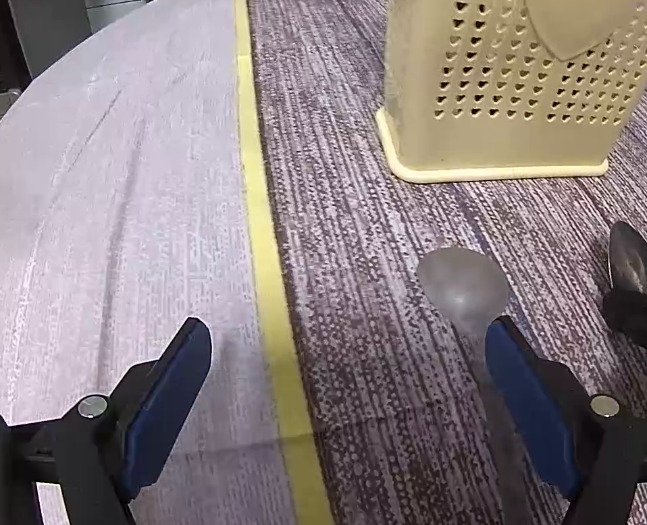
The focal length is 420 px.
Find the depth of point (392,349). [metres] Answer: Looks like 0.143 metres.
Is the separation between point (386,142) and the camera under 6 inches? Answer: no
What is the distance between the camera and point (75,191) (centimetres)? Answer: Somewhere near 18.9 centimetres.
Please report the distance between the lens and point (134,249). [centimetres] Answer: The camera is 16.9 centimetres from point (134,249).
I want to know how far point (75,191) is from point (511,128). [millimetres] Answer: Looks like 221 millimetres.
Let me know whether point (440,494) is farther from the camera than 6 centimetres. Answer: yes
